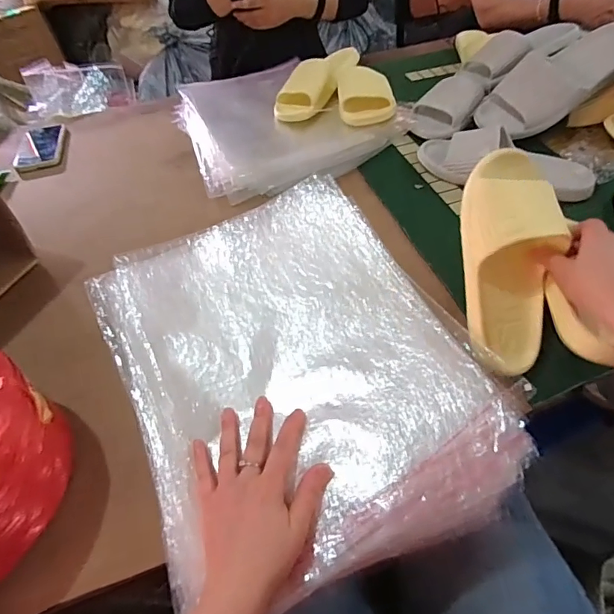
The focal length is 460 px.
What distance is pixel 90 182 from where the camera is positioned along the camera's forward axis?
820 mm

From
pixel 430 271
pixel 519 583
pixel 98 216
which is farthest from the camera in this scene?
pixel 98 216

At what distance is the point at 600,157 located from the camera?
0.745 meters

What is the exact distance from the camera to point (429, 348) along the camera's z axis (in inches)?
19.25

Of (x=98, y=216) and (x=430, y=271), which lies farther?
(x=98, y=216)

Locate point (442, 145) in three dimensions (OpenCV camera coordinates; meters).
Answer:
(0.234, -0.279, 0.773)

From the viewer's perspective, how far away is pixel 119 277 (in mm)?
561

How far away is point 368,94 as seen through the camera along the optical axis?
0.871 metres

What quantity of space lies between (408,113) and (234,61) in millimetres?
579

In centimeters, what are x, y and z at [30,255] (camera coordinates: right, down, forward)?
(-41.5, -7.8, 71.3)

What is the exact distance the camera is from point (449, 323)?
1.649 ft

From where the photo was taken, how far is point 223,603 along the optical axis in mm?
364

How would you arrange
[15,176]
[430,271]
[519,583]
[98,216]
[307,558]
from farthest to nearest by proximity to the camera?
[15,176], [98,216], [430,271], [519,583], [307,558]

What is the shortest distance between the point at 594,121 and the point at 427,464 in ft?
2.466

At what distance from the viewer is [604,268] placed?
435mm

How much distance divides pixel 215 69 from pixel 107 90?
0.971 ft

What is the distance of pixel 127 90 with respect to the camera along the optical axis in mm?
1230

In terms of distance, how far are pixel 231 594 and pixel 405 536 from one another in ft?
0.514

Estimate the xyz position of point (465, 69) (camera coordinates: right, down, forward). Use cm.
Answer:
(33.3, -49.8, 93.1)

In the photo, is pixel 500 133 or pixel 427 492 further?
pixel 500 133

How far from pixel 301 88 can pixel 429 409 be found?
2.410 feet

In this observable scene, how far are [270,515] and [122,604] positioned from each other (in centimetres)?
50.7

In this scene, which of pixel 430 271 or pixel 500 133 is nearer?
pixel 430 271
